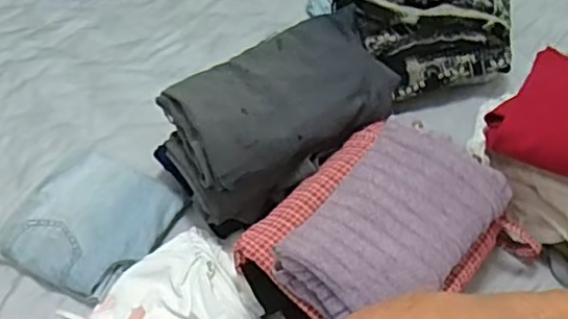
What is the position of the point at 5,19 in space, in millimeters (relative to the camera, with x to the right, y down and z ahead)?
(-492, -248, 1135)

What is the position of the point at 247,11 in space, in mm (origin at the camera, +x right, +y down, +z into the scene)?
(-61, -248, 1078)

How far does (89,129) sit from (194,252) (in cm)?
30.6

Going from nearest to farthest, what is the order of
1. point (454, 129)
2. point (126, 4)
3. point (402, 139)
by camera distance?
point (402, 139), point (454, 129), point (126, 4)

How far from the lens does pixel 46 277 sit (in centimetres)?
82.1

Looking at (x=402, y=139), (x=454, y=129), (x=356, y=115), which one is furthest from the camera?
(x=454, y=129)

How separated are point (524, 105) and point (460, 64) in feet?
0.630

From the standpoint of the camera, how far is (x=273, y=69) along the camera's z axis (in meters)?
0.834

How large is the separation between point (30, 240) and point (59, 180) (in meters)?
0.102

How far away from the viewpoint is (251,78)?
2.699 ft

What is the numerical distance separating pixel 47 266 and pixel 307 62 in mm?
427

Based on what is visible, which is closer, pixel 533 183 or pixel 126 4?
pixel 533 183

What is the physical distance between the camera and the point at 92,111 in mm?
994

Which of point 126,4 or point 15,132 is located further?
point 126,4

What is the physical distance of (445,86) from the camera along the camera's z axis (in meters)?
0.925

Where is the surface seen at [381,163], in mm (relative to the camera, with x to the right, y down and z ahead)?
(111, 4, 723)

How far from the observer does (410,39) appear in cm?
92.1

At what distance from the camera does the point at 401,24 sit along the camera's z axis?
919 millimetres

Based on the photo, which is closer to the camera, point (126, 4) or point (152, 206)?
point (152, 206)

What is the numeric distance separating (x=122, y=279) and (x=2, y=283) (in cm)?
16.9

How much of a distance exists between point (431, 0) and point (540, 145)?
0.995ft

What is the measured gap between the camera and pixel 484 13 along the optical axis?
883 mm

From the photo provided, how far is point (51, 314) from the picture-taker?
0.807 metres
